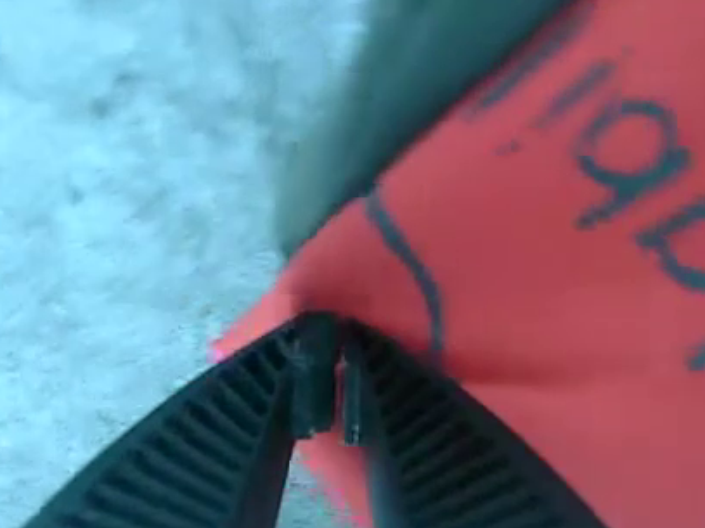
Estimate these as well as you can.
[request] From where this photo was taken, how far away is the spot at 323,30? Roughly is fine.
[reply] ~14 centimeters
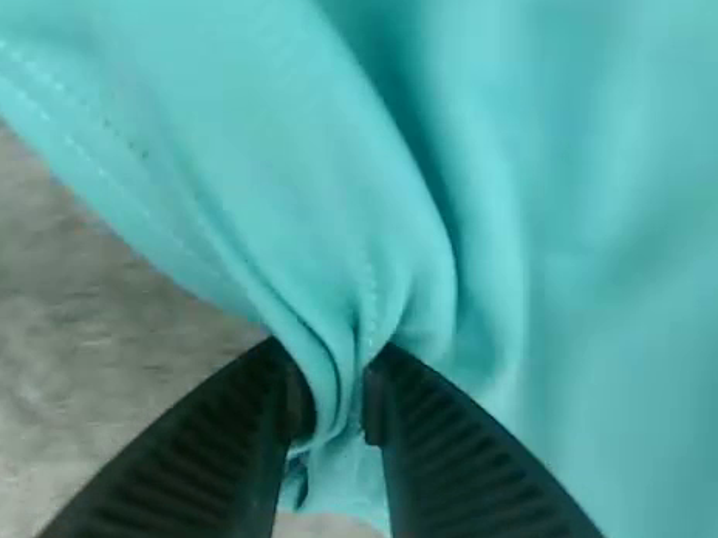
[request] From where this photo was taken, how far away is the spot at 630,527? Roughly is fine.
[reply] ~16 centimeters
